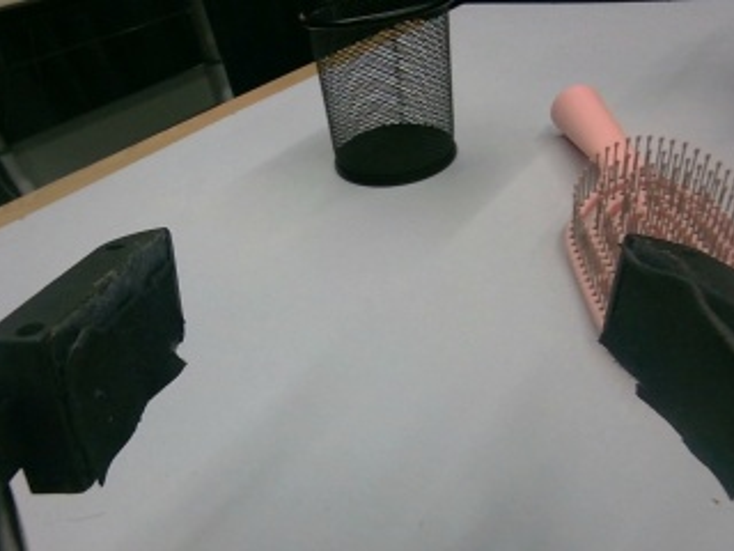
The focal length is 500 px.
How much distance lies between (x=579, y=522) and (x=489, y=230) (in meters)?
0.150

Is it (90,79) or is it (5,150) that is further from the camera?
(90,79)

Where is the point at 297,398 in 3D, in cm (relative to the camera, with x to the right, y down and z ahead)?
(-2.7, 4.7, 18.9)

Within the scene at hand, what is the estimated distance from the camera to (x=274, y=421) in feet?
0.598

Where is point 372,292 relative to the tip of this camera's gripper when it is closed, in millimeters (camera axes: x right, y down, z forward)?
(-5, 2, 120)

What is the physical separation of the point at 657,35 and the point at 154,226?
0.466 meters

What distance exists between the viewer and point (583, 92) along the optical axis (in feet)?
1.001

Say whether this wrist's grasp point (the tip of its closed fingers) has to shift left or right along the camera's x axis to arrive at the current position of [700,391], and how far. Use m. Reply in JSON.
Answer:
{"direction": "right", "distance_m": 0.042}

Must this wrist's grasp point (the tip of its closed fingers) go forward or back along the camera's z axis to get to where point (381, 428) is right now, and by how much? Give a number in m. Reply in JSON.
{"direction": "forward", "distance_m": 0.061}

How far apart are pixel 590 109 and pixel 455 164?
83mm

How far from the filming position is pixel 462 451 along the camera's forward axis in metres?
0.163

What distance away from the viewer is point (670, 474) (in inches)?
5.80

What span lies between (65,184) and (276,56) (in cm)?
221.7

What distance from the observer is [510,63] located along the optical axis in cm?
45.9

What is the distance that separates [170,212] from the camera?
0.329 m

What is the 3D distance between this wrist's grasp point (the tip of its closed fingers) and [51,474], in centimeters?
7.2

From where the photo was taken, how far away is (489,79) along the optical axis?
43.2cm

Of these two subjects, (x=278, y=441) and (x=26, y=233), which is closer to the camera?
(x=278, y=441)

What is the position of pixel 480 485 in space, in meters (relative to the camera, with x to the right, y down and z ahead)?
(0.035, 0.064, 0.152)

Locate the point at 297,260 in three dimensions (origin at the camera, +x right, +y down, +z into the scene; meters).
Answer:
(-0.037, -0.008, 0.262)

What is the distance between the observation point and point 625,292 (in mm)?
89

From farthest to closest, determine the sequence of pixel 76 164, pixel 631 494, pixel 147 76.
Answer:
pixel 147 76 → pixel 76 164 → pixel 631 494

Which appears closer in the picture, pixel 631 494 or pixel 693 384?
pixel 693 384

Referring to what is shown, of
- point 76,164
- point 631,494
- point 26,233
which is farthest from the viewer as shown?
point 76,164

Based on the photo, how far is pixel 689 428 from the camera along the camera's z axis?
78mm

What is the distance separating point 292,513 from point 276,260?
0.140 m

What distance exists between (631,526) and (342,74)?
9.81 inches
